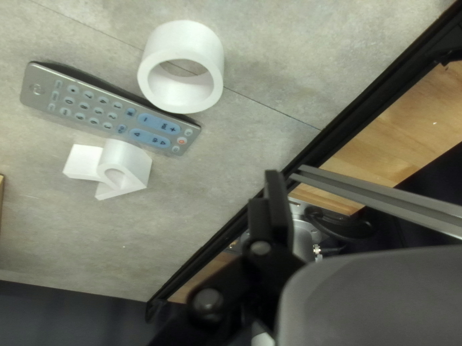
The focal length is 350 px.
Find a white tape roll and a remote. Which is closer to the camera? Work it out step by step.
White tape roll: at (183, 40), depth: about 25.3 cm
Remote: at (63, 91), depth: about 28.9 cm
Compare the depths: 25.3 < 28.9
Answer: white tape roll
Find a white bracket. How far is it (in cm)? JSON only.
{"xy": [117, 164], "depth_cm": 34.5}
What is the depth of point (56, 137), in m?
0.369
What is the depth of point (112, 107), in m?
0.307
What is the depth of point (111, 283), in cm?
69.5
